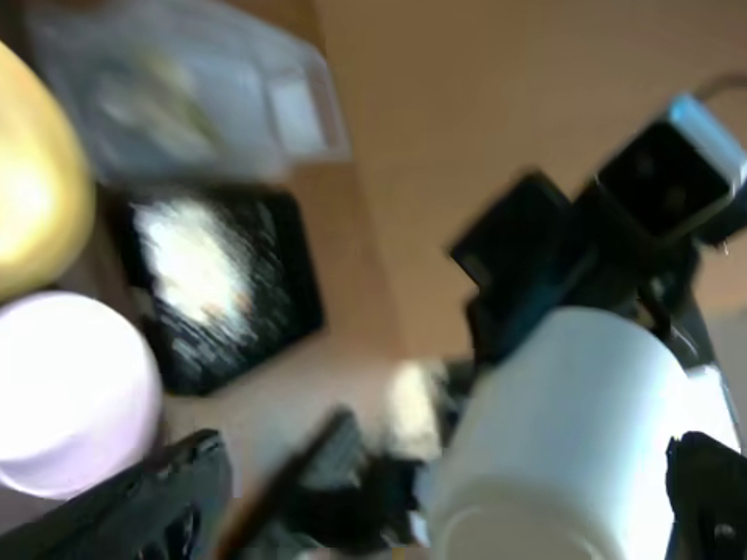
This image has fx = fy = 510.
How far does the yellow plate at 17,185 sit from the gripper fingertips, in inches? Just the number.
15.5
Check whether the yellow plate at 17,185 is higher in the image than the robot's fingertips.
yes
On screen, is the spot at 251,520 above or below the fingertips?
below
